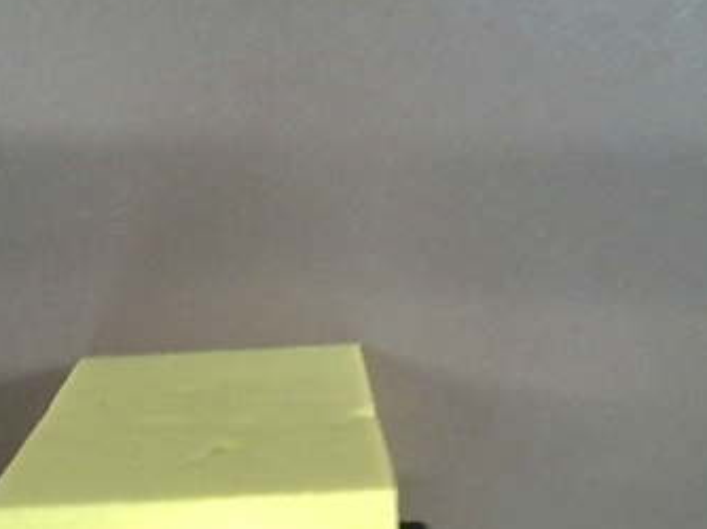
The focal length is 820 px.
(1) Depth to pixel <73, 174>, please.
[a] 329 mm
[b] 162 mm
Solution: b
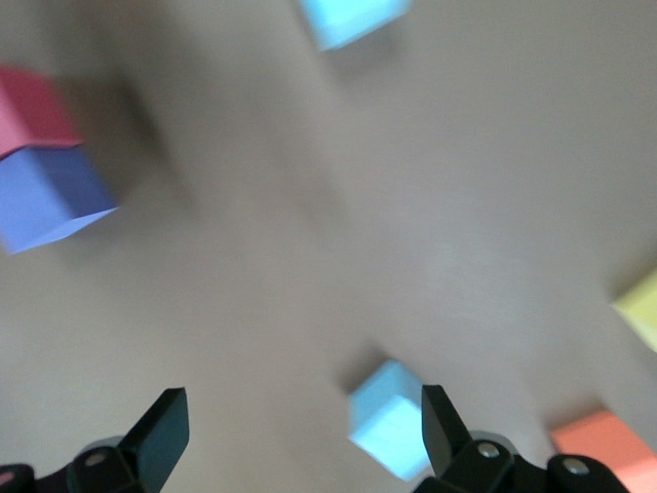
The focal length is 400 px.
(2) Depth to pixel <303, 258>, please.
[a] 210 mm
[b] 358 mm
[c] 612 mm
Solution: b
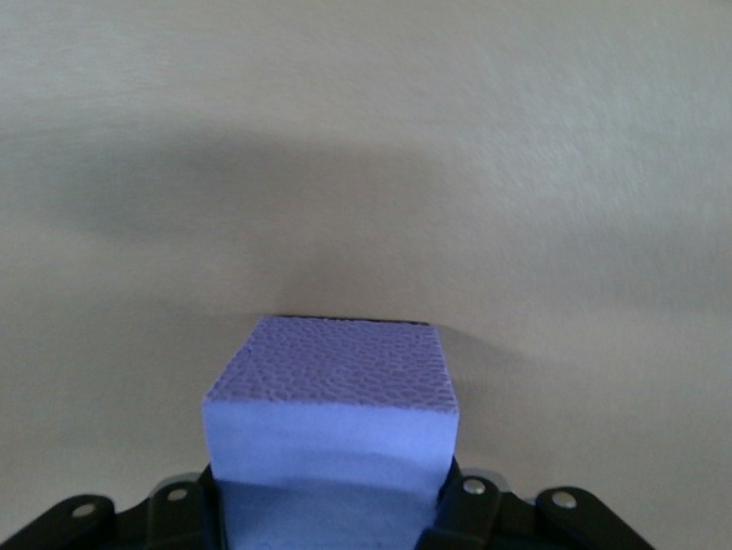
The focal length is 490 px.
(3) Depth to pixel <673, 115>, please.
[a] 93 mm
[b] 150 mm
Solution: b
